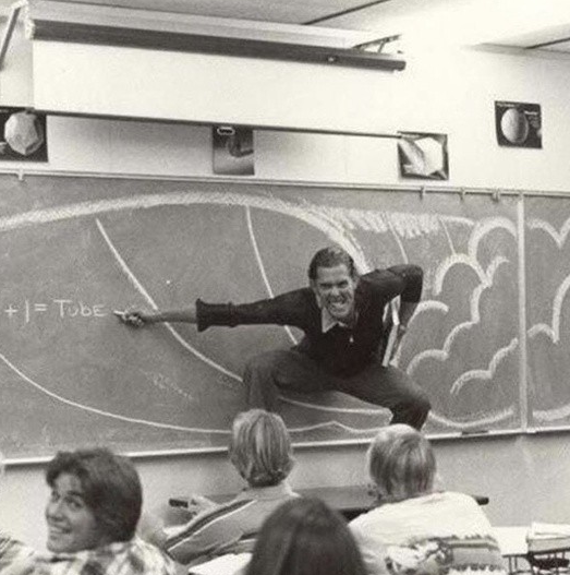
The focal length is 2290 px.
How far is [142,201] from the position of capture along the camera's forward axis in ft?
30.4

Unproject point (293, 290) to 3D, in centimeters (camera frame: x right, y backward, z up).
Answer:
(4, -963, -1)

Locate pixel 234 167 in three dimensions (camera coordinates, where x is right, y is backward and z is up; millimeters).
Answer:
(-209, -9553, 501)

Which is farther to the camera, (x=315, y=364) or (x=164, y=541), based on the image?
(x=315, y=364)

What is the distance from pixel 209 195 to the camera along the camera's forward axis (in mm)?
9496

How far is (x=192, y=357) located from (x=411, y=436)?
10.1 ft

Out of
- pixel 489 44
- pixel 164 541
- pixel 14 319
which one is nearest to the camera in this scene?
pixel 164 541

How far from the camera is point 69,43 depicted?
8648 millimetres

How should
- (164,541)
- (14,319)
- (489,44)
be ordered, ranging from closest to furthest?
(164,541) → (14,319) → (489,44)

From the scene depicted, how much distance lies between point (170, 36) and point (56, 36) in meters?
0.58

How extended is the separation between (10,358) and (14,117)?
3.05 ft

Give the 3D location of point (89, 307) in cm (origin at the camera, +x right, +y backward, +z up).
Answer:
(-77, -908, -8)

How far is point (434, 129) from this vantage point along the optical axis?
34.1 ft

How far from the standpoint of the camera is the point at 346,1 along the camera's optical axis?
9.07m

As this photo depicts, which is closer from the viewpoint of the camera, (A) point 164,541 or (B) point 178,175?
(A) point 164,541

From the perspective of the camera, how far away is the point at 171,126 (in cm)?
934

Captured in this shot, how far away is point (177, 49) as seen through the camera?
29.6ft

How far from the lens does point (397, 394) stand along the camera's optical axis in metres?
9.62

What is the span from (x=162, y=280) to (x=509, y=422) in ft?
7.20

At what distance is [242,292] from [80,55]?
4.69 feet

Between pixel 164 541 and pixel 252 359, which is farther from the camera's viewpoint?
pixel 252 359

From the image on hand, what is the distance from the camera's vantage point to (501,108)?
10.7 metres

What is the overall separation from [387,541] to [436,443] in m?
4.43
